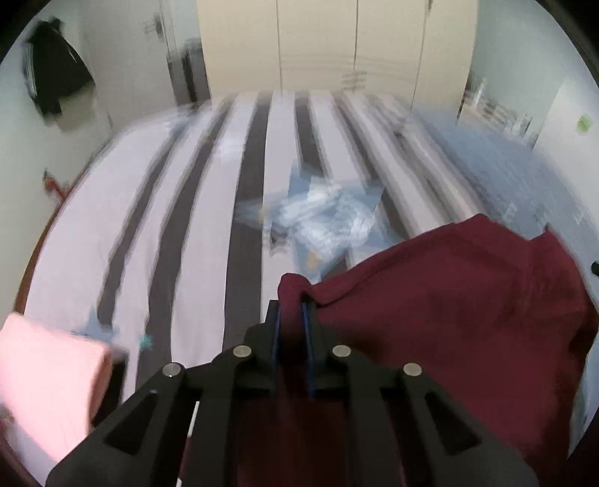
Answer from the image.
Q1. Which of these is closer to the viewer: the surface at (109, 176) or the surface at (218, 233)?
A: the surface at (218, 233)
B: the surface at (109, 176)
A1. A

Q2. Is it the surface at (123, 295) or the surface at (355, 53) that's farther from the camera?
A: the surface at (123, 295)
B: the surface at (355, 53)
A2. B

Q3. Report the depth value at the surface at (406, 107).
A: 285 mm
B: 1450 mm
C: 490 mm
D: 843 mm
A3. C

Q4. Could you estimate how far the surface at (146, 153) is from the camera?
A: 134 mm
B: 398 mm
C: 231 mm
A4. B

